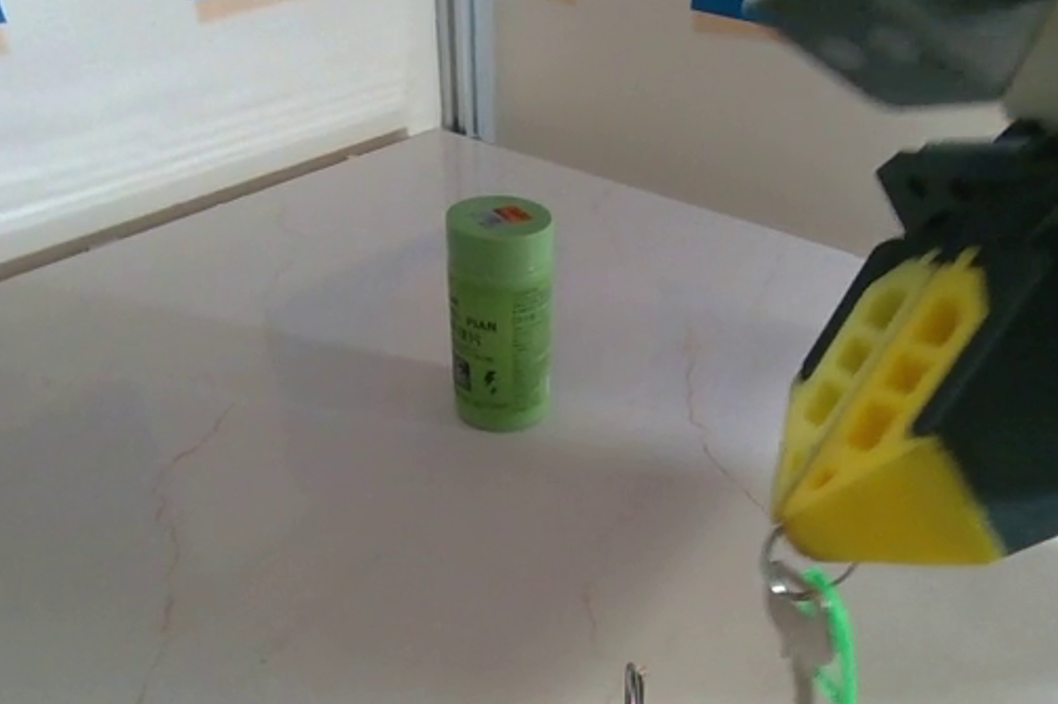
- what is distance of the green cylinder to the camera
(A) 72.6 cm
(B) 36.3 cm
(C) 145.1 cm
- B
- what is distance of the small silver key to the camera
(A) 71.8 cm
(B) 33.5 cm
(C) 153.7 cm
- B
- would the green cylinder be more than 2 cm across
(A) Yes
(B) No
- A
- Before I go further, how long is the green cylinder?
(A) 33.8 cm
(B) 6.6 cm
(C) 19.6 cm
(D) 11.4 cm
- D
